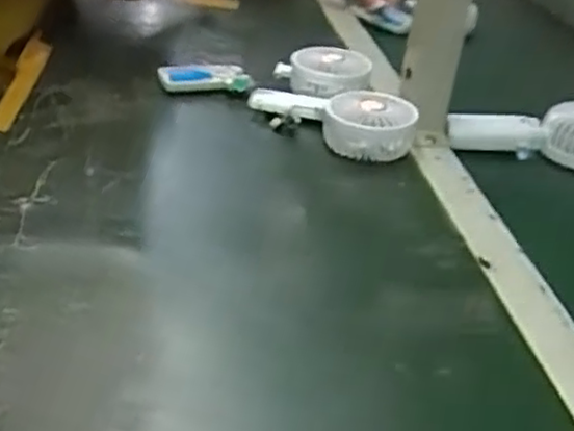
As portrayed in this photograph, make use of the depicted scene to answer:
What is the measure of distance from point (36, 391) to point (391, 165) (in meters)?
0.397

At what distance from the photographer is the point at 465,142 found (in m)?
0.745

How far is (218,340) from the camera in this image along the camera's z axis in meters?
0.479

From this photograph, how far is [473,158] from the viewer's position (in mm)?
772

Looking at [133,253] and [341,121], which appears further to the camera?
[341,121]

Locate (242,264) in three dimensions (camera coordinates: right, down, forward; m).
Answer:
(-0.034, 0.038, 0.571)

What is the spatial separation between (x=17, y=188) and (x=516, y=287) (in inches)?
15.85

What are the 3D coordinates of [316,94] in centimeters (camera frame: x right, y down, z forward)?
(3.2, -13.2, 80.4)

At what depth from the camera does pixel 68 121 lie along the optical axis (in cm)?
71.7

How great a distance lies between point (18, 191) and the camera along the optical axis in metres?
0.597

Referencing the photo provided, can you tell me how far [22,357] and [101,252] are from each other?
11.7 cm

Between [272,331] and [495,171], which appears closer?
[272,331]

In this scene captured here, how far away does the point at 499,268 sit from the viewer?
56.2 cm

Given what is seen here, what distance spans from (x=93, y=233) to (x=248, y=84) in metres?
0.321

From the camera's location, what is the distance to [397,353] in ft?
1.519

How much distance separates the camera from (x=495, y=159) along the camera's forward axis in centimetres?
77.3

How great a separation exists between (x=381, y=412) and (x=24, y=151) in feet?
1.274

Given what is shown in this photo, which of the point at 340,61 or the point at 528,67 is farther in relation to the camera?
the point at 528,67

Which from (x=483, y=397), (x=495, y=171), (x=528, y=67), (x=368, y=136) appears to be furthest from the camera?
(x=528, y=67)

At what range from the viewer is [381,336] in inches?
18.45

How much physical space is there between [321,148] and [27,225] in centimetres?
30.0

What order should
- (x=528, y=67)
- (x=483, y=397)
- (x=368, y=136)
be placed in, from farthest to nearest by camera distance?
1. (x=528, y=67)
2. (x=368, y=136)
3. (x=483, y=397)

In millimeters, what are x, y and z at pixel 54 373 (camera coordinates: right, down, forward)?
(-135, 92, 428)
